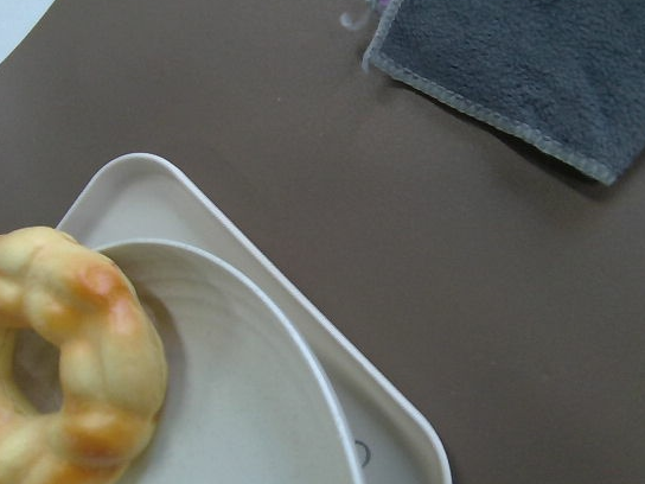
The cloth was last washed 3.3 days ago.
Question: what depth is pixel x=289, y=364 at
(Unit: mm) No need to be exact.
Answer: 193

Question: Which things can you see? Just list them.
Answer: Ring-shaped bread, round dish, tray, cloth, brown surface.

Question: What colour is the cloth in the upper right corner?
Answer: The cloth is dark grey.

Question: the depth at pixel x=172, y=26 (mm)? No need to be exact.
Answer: 278

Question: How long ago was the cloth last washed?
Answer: 3.3 days ago

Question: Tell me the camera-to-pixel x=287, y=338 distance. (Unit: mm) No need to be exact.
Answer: 189

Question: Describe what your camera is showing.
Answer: A golden ring-shaped bread sits in a pale round dish on a pale tray, with a grey cloth lying nearby on a brown surface.

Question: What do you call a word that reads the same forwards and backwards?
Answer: It is called a palindrome.

